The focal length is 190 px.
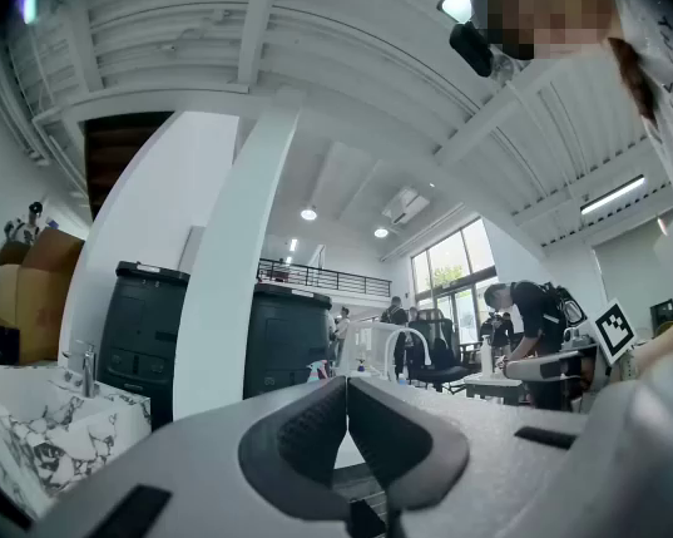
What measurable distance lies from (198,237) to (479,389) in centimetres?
296.5

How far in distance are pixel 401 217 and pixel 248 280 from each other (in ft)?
19.816

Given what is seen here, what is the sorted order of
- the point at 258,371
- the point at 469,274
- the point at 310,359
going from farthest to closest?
the point at 469,274
the point at 310,359
the point at 258,371

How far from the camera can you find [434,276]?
6217 millimetres

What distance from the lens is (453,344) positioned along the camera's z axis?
6.055 feet

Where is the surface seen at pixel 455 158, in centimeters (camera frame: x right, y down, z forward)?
(119.4, -115.5, 161.6)

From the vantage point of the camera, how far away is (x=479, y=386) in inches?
36.57

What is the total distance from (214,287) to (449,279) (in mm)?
6484

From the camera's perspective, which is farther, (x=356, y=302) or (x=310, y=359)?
(x=356, y=302)

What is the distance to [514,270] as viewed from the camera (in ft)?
11.279

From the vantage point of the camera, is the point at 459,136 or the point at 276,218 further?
the point at 276,218

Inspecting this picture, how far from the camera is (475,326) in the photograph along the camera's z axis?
4.483 m

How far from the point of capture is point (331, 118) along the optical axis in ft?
4.329

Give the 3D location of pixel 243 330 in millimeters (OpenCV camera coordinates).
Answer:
(-348, 224, 644)

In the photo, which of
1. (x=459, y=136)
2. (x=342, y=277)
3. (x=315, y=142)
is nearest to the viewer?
(x=459, y=136)

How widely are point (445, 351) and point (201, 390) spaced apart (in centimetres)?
221.3

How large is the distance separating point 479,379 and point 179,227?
9.740 ft

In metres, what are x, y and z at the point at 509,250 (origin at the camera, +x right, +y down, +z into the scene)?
(4.155, -0.553, 3.608)

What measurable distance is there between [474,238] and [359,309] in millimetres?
4470

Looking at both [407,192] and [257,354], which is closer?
[257,354]

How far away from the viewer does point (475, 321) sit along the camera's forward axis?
14.867ft

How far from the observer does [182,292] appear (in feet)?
2.560

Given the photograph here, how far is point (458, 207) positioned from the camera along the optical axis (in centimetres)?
476.7
